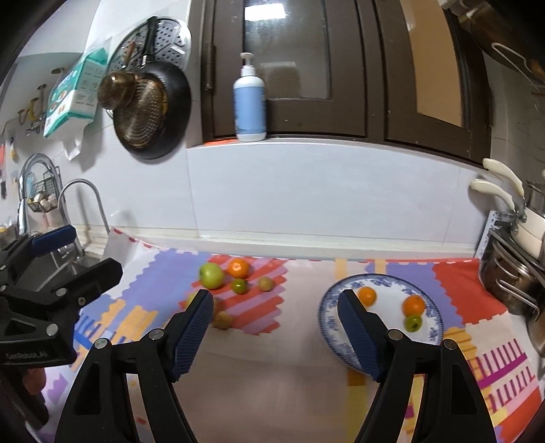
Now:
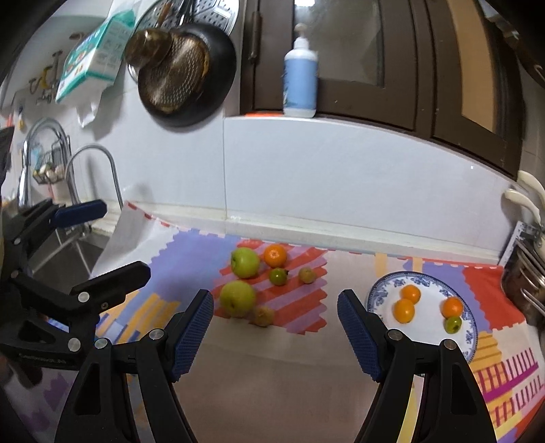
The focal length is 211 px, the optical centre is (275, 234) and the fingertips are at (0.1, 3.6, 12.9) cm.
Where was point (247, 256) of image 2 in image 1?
[212, 270]
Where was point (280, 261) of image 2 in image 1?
[243, 273]
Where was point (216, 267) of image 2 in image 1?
[189, 280]
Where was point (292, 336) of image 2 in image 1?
[248, 337]
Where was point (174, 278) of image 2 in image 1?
[154, 292]
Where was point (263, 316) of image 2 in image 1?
[222, 319]
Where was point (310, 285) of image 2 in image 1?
[268, 292]
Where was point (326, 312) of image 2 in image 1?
[281, 315]
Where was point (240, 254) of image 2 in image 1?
[206, 268]
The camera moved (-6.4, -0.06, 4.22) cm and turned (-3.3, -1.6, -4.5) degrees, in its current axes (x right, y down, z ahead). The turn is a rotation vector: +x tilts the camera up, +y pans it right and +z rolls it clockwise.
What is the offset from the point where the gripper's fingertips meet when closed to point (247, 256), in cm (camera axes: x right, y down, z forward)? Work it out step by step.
Same point in image 1: (212, 270)
Lens distortion: too large to triangulate
Depth by eye: about 32.4 cm
Right of the camera = (x - centre x) * depth / focal length = (247 - 275) * 32.4 / 211 = -4.3 cm
Down from the camera = (y - centre y) * depth / focal length = (256 - 234) * 32.4 / 211 = 3.4 cm
From the fingertips = (right, down, depth) - fingertips = (-4.3, 3.4, 32.4) - (0.1, 3.6, 12.9) = (-4.4, -0.2, 19.5) cm
Between the fingers? no
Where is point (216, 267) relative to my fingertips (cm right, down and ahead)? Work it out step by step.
Same point in image 1: (189, 280)
Lens distortion: too large to triangulate
Depth by eye: about 35.9 cm
Right of the camera: about -10.4 cm
Down from the camera: about 5.8 cm
From the fingertips = (right, down, depth) - fingertips = (-10.4, 5.8, 35.9) - (0.1, 3.6, 12.9) = (-10.5, 2.2, 23.0) cm
Between the fingers? no
